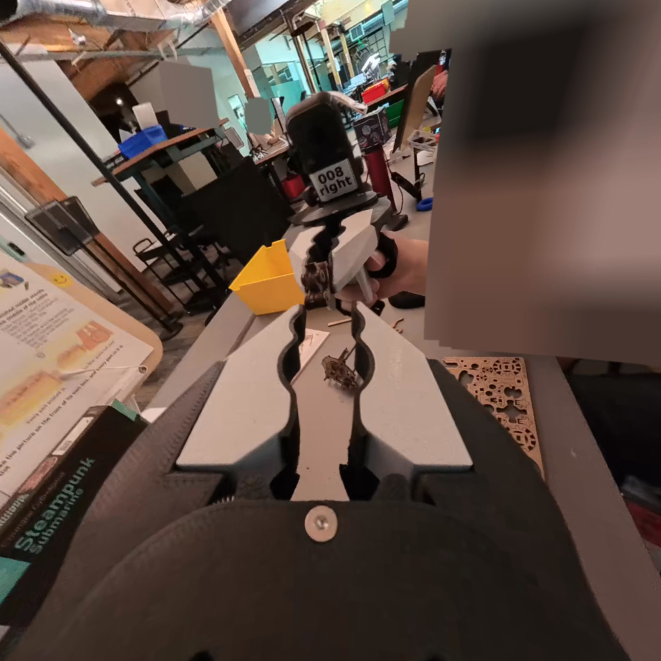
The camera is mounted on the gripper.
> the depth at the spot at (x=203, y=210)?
1.081m from the camera.
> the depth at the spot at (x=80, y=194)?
4.118m from the camera.
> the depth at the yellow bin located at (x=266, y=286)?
0.636m from the camera.
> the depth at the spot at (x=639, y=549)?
0.219m from the camera.
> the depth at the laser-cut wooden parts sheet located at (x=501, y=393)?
0.343m from the camera.
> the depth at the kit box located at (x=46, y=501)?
0.280m from the camera.
